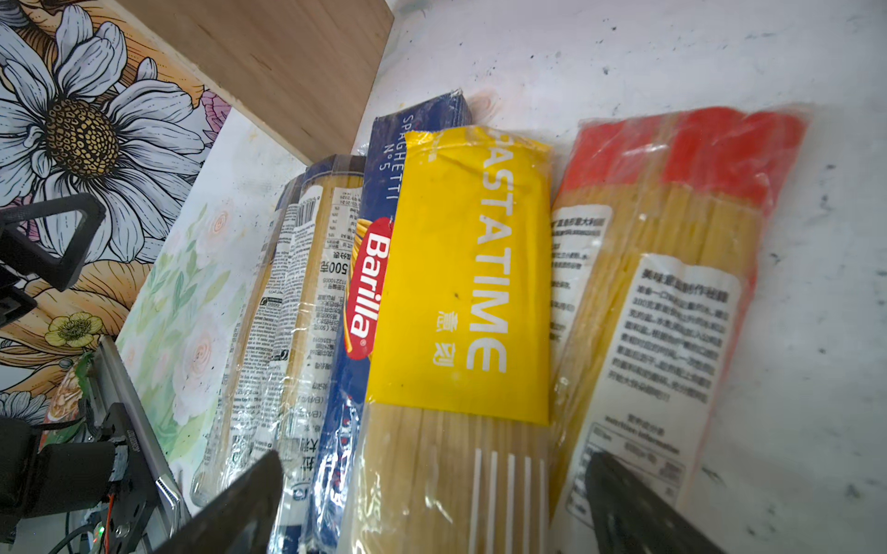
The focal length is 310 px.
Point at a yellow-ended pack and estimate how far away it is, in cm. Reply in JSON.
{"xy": [454, 435], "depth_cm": 11.9}
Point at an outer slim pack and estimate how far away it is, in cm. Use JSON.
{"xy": [439, 114], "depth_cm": 21.3}
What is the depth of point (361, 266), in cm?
18.8
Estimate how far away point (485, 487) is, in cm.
11.3
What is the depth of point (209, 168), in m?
0.516
